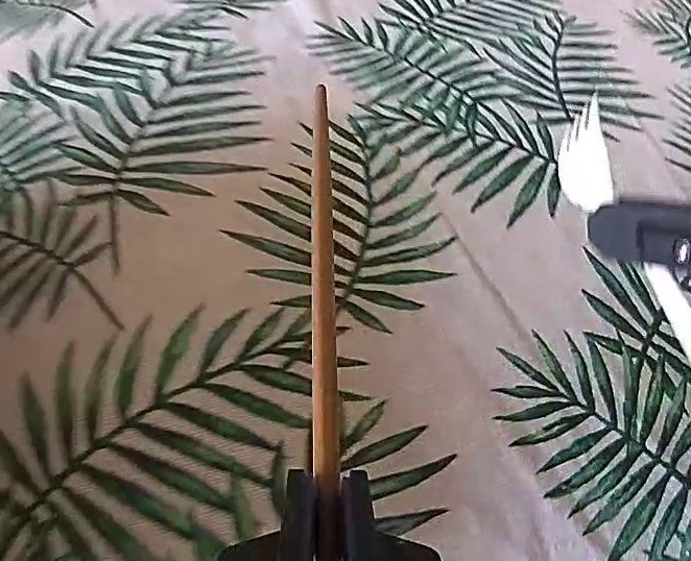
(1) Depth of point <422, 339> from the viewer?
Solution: 205 millimeters.
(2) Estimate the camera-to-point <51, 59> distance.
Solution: 300 millimeters.
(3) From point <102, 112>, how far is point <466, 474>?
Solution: 216 millimeters.
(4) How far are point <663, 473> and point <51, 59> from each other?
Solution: 334 millimeters.
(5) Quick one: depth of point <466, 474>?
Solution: 177 millimeters.
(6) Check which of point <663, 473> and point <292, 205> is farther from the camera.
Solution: Point <292, 205>.
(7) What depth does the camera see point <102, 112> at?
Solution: 268 millimeters.
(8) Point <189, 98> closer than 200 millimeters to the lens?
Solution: No.
